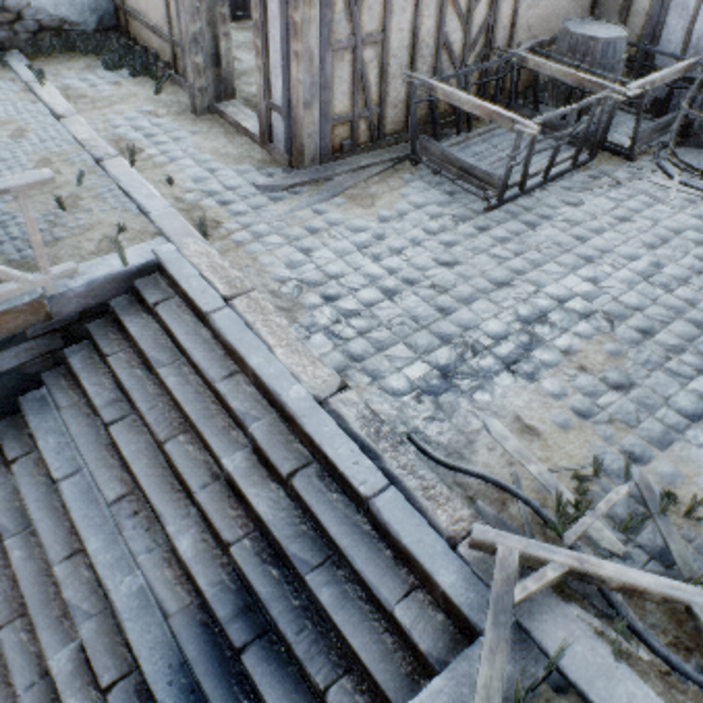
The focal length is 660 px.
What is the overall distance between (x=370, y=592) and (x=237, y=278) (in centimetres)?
298

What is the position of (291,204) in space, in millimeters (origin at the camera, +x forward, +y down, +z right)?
(7203, -1654, -659)

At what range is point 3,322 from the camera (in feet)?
19.3

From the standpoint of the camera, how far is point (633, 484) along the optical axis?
472cm

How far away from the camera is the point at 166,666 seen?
4.95m

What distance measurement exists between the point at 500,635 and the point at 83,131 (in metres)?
7.43

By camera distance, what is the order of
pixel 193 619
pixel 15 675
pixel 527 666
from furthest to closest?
pixel 15 675 > pixel 193 619 > pixel 527 666

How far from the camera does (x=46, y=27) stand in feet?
33.4

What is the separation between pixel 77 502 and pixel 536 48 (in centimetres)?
742

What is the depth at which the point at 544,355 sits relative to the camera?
220 inches

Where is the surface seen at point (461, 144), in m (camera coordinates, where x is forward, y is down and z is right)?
(8.12, -2.67, 1.41)

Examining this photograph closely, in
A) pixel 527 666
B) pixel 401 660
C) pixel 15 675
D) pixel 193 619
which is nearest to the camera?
pixel 527 666

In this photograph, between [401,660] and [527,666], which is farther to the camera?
[401,660]

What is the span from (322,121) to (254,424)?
381cm

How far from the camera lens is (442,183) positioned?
7.63 meters

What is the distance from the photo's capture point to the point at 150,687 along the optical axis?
4.94 m

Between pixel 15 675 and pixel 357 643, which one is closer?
pixel 357 643

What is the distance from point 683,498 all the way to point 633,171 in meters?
4.84

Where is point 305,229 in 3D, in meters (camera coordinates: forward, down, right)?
(6.86, -1.31, -0.47)

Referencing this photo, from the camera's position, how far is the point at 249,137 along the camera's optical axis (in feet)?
27.2

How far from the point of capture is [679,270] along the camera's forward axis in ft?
21.3

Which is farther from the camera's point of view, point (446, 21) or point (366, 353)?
point (446, 21)

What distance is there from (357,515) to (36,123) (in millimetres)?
6935
